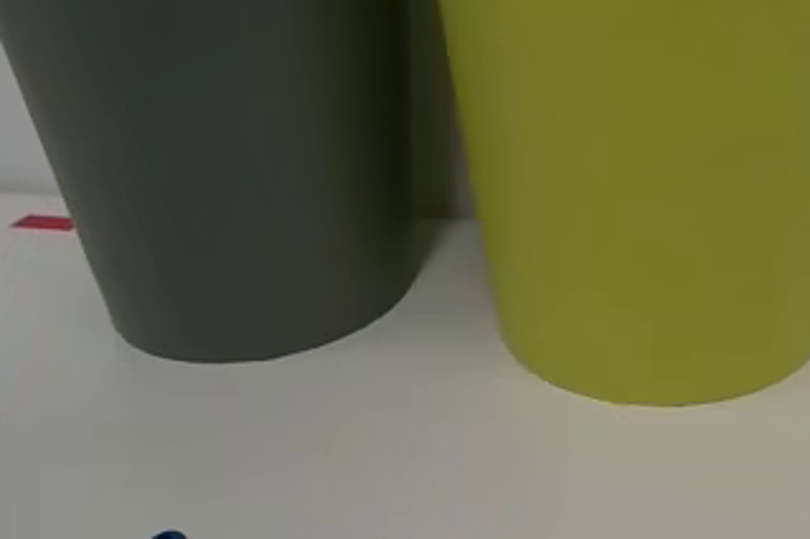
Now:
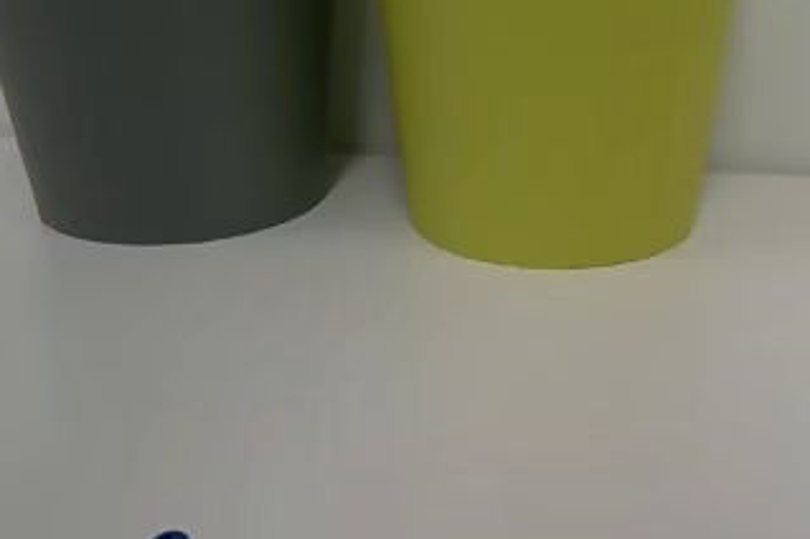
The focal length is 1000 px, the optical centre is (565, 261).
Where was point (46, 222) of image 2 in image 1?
[117, 324]
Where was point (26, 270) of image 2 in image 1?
[86, 394]
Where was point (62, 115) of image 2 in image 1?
[117, 227]
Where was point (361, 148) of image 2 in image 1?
[460, 214]
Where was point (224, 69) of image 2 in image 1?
[283, 176]
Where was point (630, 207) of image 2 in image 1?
[743, 333]
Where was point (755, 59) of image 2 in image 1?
out of view
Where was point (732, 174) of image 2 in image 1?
out of view
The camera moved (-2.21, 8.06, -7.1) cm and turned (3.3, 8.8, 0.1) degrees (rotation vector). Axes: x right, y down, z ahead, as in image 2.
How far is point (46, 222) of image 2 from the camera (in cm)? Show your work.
In image 1: (117, 324)
Lens distortion: small
With the camera's turn undone = (117, 324) rotated by (-3.3, -8.8, -0.1) degrees = (-86, 391)
Disparity in y = 391 - 222 = 169 px
Pixels from centre = 391 - 261 = 130 px
Depth = (focal length * move down - pixels from centre * move ahead) / disparity = (1000 * 8.06 - 130 * (-7.1)) / 169 = (8060 - (-923)) / 169 = 8983 / 169 = 53.2 cm
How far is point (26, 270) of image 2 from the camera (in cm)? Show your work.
In image 1: (86, 394)
Lens distortion: small
With the camera's turn undone = (86, 394) rotated by (-3.3, -8.8, -0.1) degrees = (-126, 470)
Disparity in y = 470 - 270 = 200 px
Pixels from centre = 470 - 261 = 209 px
Depth = (focal length * move down - pixels from centre * move ahead) / disparity = (1000 * 8.06 - 209 * (-7.1)) / 200 = (8060 - (-1483.9)) / 200 = 9543.9 / 200 = 47.7 cm
